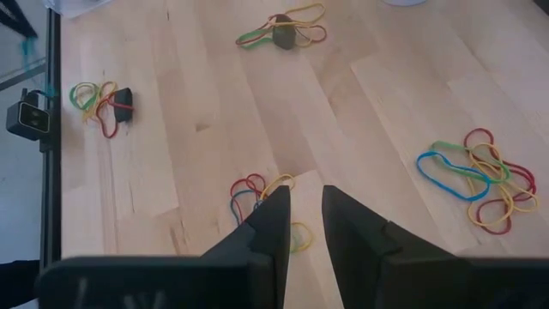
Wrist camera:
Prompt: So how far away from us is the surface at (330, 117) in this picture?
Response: roughly 364 mm

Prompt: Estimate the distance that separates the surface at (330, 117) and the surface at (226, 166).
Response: roughly 152 mm

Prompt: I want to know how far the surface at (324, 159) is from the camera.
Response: roughly 347 mm

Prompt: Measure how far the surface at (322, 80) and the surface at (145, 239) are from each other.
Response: roughly 320 mm

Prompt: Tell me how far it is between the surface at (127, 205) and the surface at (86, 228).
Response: roughly 69 mm

